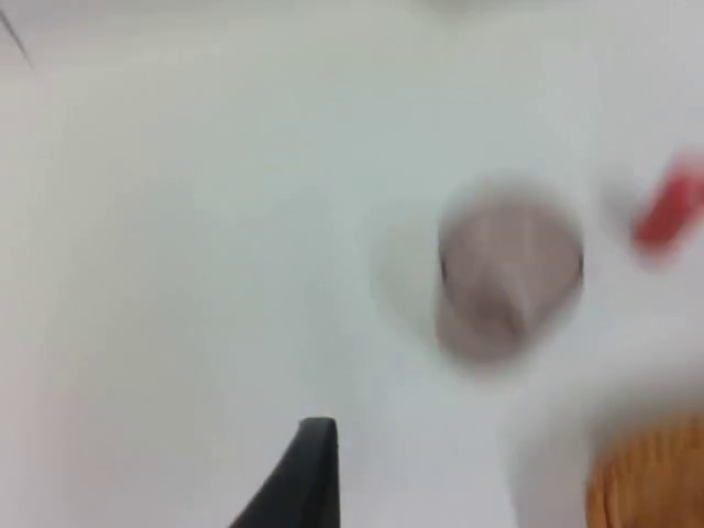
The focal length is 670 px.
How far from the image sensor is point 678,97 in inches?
18.67

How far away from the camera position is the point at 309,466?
0.098 meters

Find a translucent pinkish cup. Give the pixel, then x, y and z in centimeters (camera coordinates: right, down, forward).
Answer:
(508,276), at (8.1, 0.0, 35.9)

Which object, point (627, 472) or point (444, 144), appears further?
point (444, 144)

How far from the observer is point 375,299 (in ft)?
1.417

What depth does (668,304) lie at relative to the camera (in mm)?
425

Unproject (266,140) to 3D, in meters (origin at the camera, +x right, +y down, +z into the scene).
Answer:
(-0.063, -0.095, 0.472)

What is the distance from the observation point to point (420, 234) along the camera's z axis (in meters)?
0.446

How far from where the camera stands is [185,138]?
47.4 cm

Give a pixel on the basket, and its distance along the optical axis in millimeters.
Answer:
(651, 486), 353 millimeters

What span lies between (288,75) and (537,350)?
259 millimetres

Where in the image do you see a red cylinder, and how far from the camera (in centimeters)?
(671,202), 39.8 centimeters

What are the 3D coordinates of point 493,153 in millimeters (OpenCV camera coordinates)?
(94, -84, 465)

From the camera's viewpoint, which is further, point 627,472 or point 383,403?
point 383,403

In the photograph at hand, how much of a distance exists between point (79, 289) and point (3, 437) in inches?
3.89

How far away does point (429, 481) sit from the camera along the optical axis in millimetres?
392

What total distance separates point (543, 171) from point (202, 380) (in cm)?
26.3

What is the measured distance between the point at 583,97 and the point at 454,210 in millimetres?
126

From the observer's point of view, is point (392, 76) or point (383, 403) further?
point (392, 76)

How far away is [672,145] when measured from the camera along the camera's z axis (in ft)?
1.516
